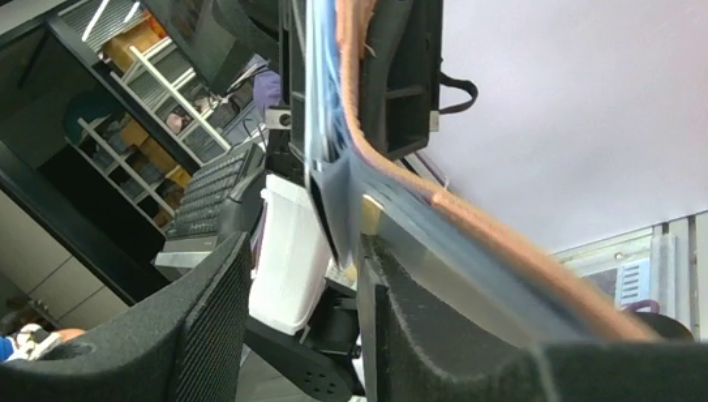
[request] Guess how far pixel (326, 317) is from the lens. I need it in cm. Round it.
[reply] It's roughly 54 cm from the lens.
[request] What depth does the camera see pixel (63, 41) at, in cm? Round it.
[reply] Close to 413 cm.
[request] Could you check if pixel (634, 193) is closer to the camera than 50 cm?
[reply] no
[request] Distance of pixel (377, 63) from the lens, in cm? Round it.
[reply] That's 19 cm.
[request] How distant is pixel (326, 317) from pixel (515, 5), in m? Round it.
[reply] They're about 0.38 m apart.
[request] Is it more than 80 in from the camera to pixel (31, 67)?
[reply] yes
